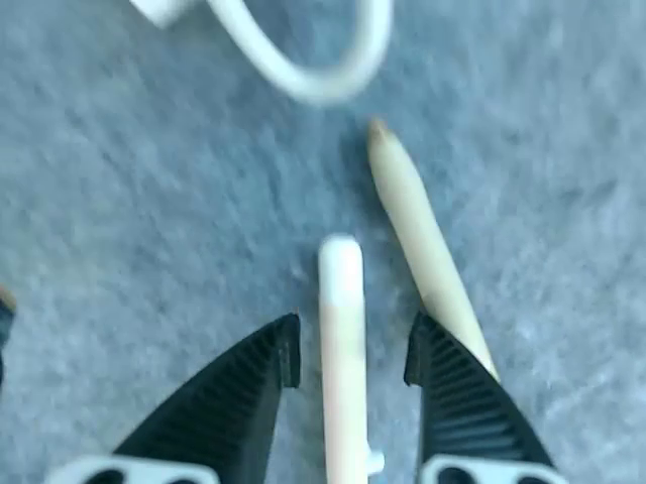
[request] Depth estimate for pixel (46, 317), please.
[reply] About 4.9 inches.
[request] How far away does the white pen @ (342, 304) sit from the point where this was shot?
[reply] About 4.6 inches.
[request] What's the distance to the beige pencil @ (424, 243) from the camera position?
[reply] About 4.5 inches.
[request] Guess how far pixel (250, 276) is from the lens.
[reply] About 4.8 inches.
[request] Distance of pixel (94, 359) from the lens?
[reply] About 5.1 inches.
